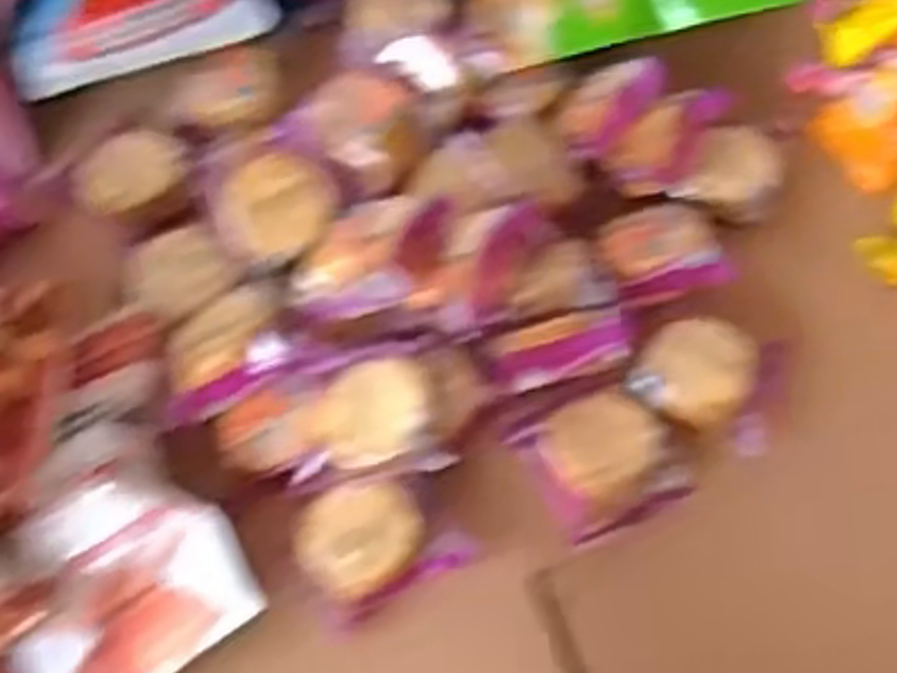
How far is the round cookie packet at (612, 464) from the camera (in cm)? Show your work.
Endpoints: (541, 497), (665, 422)
Physical span ≈ 5.4 cm
Span in pixels = sqrt((665 - 541)^2 + (497 - 422)^2) = 145 px
Focal length ≈ 1320 px
Depth = focal length * physical span / span in pixels = 1320 * 5.4 / 145 = 49.2 cm
